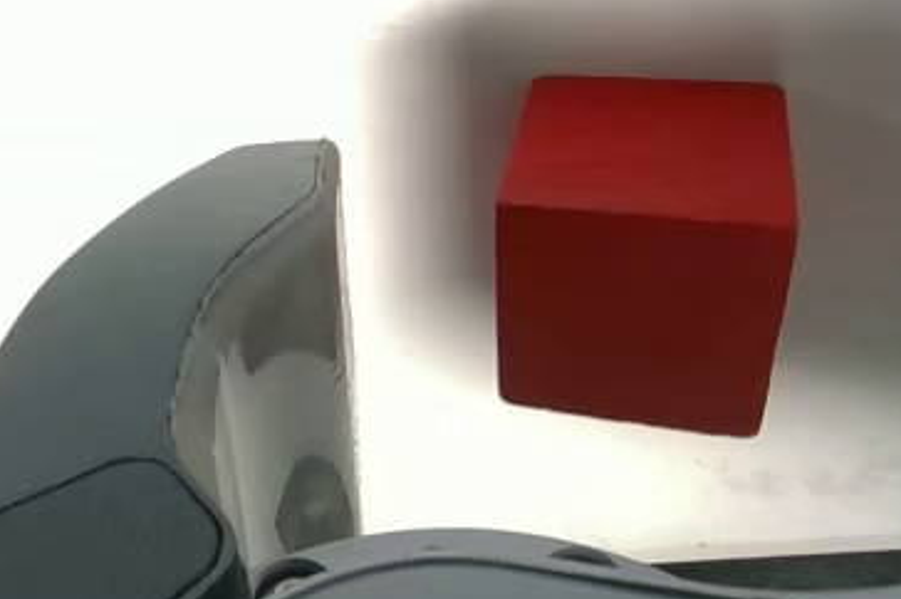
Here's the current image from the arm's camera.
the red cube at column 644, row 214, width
3.9 centimeters.
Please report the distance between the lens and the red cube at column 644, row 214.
13.0 centimeters.
